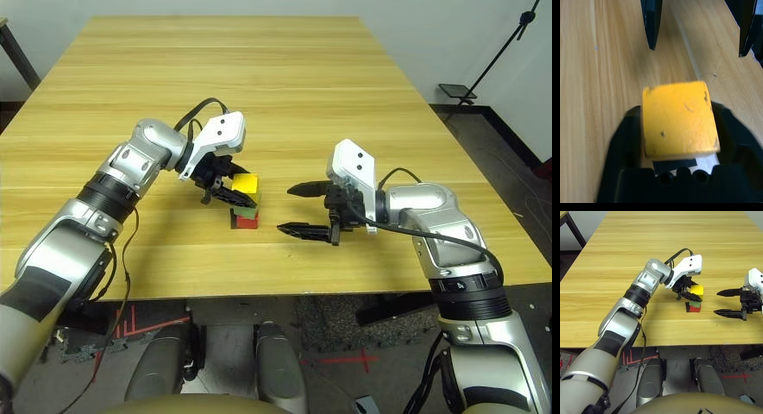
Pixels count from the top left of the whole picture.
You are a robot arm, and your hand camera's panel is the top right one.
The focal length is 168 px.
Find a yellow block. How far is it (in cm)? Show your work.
Location: (679, 118)
Endpoints: (675, 83), (683, 158)
Apparent span = √((683 − 675)² + (158 − 83)²) = 75 px
Real span ≈ 4.5 cm
Distance from the camera = focal length × real span ÷ apparent span = 168 × 4.5 ÷ 75 = 10.1 cm
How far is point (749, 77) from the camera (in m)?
0.24
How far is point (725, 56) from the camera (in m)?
0.25
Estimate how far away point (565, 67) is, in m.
0.26
